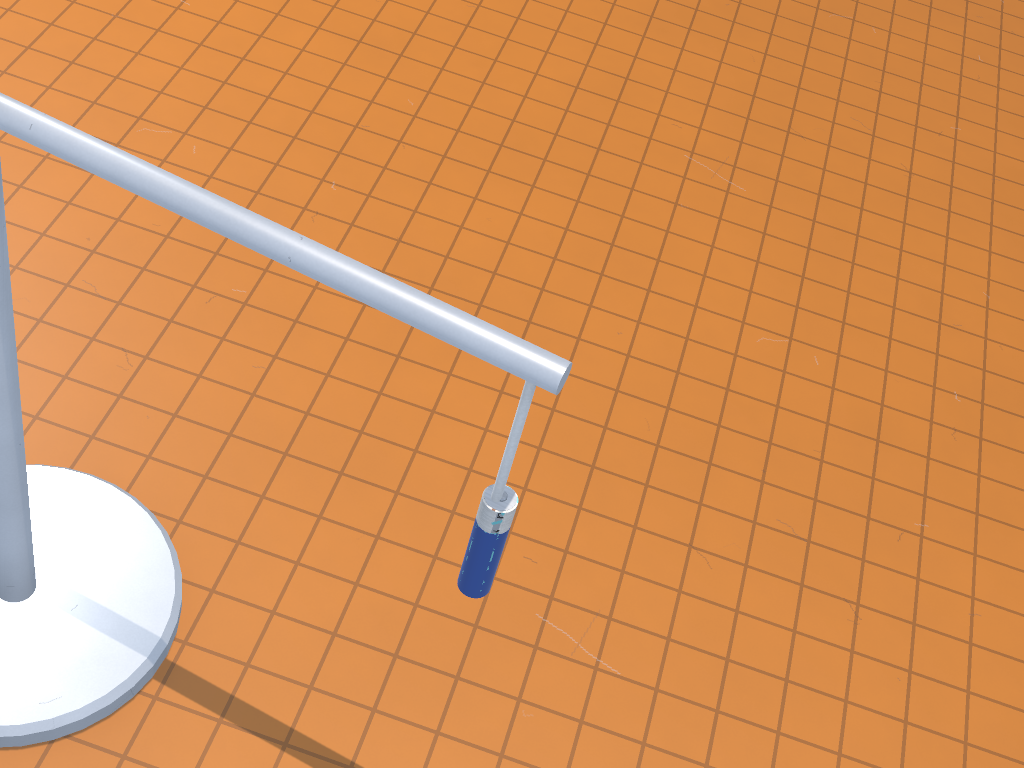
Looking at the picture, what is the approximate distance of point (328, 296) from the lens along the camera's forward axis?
0.734m

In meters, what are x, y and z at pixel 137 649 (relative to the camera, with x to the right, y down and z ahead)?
(-0.148, 0.105, 0.560)

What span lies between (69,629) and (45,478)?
0.253 feet

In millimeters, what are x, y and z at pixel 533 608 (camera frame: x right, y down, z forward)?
(10, 99, 628)

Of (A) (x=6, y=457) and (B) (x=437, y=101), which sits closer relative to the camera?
(A) (x=6, y=457)

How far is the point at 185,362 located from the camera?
685 millimetres

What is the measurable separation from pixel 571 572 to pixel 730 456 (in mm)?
118

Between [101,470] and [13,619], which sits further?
[101,470]

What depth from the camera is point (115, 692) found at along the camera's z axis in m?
0.547

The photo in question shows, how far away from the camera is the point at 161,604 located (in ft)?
1.890

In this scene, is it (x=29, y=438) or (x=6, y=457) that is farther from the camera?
(x=29, y=438)

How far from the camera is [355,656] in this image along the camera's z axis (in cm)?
59.4

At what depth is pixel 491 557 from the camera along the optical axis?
0.417 metres

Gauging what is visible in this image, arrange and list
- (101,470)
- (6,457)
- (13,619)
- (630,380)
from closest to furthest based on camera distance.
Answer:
1. (6,457)
2. (13,619)
3. (101,470)
4. (630,380)

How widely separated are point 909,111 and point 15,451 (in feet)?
2.217

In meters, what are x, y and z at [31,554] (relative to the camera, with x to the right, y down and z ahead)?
(-0.187, 0.066, 0.551)

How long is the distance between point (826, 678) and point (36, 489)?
0.355 metres

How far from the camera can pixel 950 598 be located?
679 millimetres

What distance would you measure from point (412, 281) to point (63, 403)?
0.195 m

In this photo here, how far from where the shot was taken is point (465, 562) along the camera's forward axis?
424mm

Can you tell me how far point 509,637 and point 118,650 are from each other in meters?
0.164

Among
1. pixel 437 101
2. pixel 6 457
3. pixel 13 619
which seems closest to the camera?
pixel 6 457

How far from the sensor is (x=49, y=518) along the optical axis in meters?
0.593
